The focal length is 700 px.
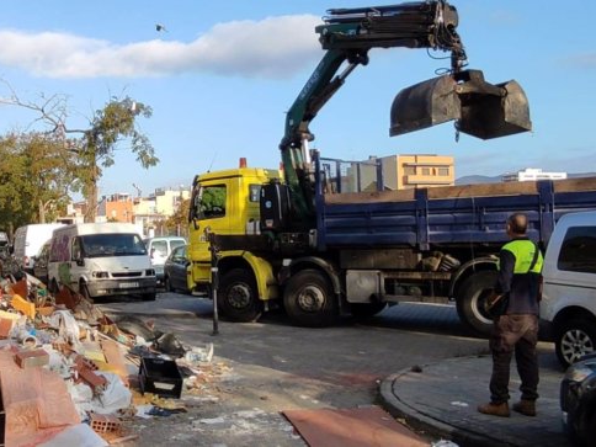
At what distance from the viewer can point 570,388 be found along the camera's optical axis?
5.32m

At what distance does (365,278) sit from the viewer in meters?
12.1

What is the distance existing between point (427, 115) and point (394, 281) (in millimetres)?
3049

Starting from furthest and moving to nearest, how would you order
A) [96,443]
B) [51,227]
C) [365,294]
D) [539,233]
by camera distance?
[51,227] → [365,294] → [539,233] → [96,443]

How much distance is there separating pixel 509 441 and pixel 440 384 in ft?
7.20

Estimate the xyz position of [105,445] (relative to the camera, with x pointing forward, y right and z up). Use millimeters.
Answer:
(5264, -1471, -1693)

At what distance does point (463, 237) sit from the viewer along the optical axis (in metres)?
10.8

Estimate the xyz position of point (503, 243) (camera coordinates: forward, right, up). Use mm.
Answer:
(10592, 3067, -295)

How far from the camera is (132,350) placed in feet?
30.3

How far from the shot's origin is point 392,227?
1152 cm

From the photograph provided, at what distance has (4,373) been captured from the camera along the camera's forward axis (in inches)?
238

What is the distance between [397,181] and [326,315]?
278 cm

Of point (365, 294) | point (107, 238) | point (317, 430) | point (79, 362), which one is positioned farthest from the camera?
point (107, 238)

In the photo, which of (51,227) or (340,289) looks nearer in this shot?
(340,289)

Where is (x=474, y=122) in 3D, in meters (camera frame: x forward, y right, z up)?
(11.05, 2.76, 1.58)

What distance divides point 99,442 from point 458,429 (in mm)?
3006

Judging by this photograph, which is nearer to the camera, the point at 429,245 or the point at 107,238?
the point at 429,245

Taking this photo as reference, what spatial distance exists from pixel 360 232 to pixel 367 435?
238 inches

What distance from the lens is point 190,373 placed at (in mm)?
8365

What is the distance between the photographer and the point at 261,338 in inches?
462

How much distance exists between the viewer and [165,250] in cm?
2561

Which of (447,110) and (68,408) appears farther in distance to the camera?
(447,110)

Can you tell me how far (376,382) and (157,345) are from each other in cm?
320
